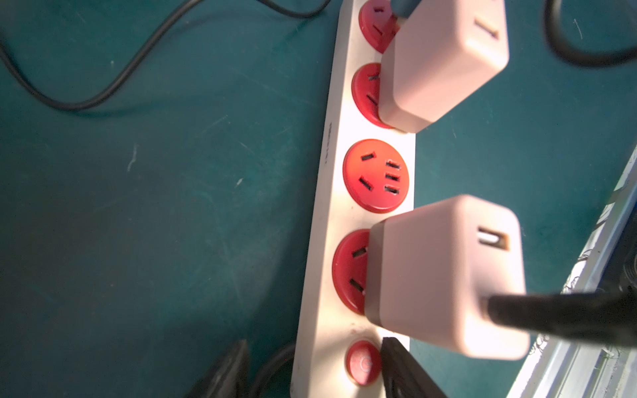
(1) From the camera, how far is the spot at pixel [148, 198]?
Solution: About 11.0 cm
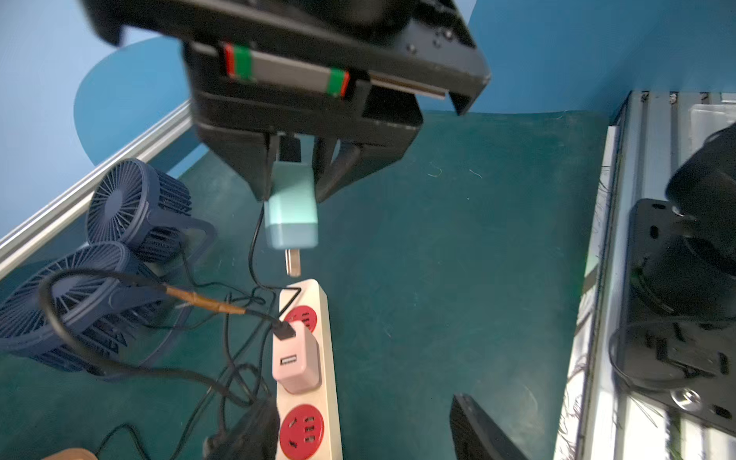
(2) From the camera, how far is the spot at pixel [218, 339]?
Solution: About 28.8 cm
